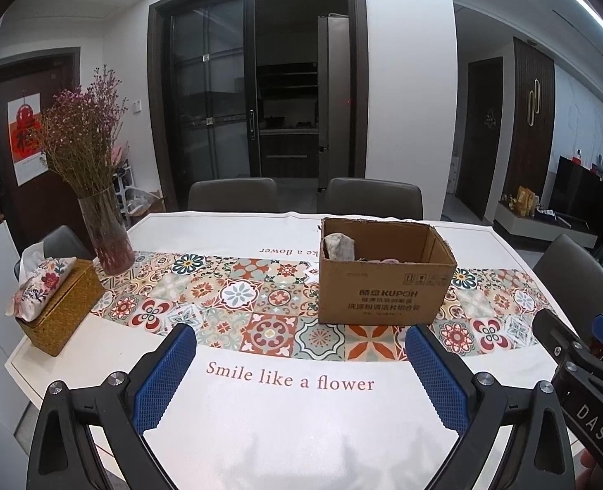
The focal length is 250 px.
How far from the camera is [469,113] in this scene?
2.791 meters

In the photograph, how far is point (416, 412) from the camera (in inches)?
11.65

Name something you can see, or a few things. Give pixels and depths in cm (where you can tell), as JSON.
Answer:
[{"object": "cardboard box", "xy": [386, 278], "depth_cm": 39.1}, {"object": "bench", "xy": [237, 232], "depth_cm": 80.4}, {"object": "vase", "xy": [107, 232], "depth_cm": 55.9}, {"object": "wicker tissue box", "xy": [61, 303]}]

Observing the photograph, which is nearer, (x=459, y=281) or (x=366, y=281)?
(x=366, y=281)

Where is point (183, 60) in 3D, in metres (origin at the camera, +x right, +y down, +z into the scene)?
(-0.887, -1.415, 1.397)

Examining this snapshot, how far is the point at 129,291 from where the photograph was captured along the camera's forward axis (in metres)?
0.547

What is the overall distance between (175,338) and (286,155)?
374.3 centimetres

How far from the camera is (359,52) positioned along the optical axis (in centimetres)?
119.3

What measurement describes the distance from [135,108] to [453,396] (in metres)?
2.295

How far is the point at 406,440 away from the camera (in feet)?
0.850

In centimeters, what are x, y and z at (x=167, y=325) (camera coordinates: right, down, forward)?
(-27.8, 16.6, 45.7)

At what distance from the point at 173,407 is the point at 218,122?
1.825 meters

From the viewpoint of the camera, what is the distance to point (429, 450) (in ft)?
0.776

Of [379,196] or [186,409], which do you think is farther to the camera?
[379,196]

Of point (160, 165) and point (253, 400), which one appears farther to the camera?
point (160, 165)

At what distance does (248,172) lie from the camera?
1850 mm

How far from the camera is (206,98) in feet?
5.104

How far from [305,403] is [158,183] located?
2051 mm
